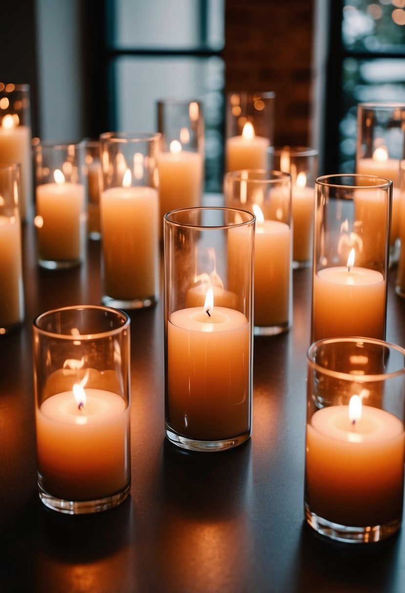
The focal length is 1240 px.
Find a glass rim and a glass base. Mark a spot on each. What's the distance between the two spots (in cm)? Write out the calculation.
Glass rim: at (82, 335), depth ≈ 100.1 cm
Glass base: at (350, 530), depth ≈ 97.1 cm
Offset in the image plane ≈ 26.1 cm
Depth offset = 100.1 − 97.1 = 3.0 cm
Straight-line distance = √(offset in the image plane² + depth offset²) = √(26.1² + 3.0²) = 26.3 cm
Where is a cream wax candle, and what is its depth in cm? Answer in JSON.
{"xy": [82, 444], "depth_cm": 100.7}
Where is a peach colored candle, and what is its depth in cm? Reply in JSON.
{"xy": [208, 373], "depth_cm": 109.9}
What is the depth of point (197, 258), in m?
1.111
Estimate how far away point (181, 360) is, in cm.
110.6
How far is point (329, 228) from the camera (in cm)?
125.7
